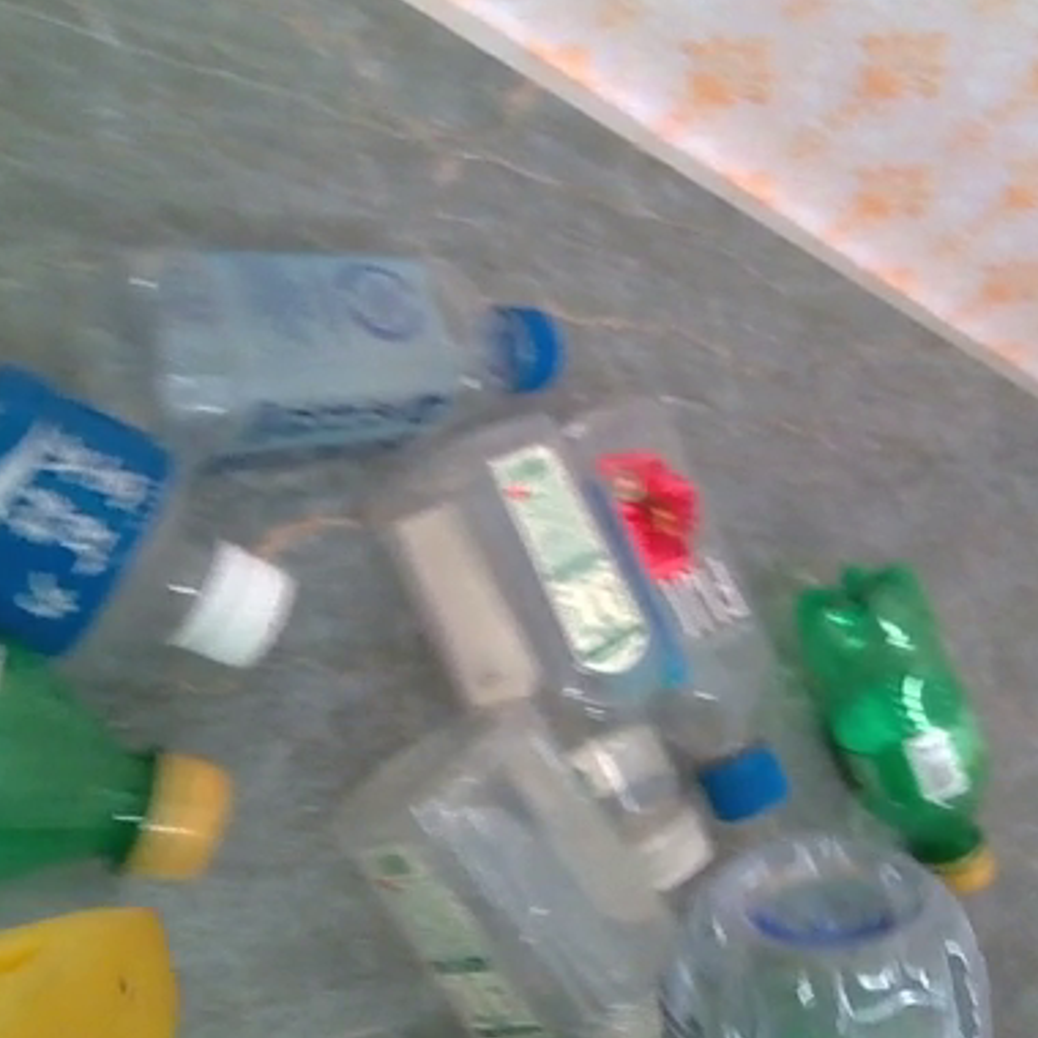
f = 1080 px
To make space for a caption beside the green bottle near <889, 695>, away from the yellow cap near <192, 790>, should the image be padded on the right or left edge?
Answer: Right
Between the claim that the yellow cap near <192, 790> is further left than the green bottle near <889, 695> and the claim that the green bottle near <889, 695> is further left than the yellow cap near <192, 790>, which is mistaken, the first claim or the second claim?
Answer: The second claim
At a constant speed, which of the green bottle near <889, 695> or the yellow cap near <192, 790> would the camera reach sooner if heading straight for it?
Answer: The yellow cap
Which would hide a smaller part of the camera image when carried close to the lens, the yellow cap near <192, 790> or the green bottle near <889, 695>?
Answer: The yellow cap
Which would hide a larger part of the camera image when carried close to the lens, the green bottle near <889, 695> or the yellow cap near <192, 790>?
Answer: The green bottle
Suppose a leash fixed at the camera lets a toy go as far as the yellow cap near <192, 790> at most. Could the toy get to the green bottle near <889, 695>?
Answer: No
